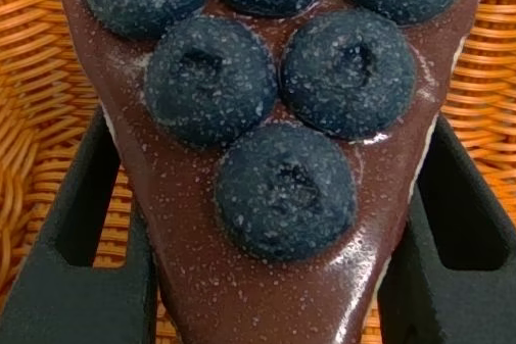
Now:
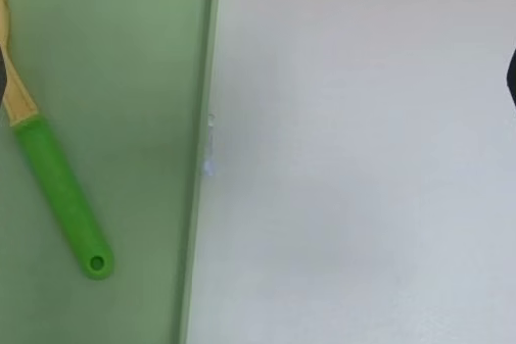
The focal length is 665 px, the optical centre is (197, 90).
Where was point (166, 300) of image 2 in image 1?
out of view
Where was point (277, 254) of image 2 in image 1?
out of view
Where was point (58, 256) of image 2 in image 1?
out of view
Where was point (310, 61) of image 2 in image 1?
out of view
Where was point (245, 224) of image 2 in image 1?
out of view
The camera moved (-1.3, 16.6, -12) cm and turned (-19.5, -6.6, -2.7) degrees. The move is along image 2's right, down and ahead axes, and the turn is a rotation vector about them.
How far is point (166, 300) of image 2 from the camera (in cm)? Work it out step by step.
In image 1: out of view, so can't triangulate
Estimated depth ≈ 29.2 cm
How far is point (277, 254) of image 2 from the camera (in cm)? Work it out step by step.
In image 1: out of view, so can't triangulate
Estimated depth ≈ 29.8 cm
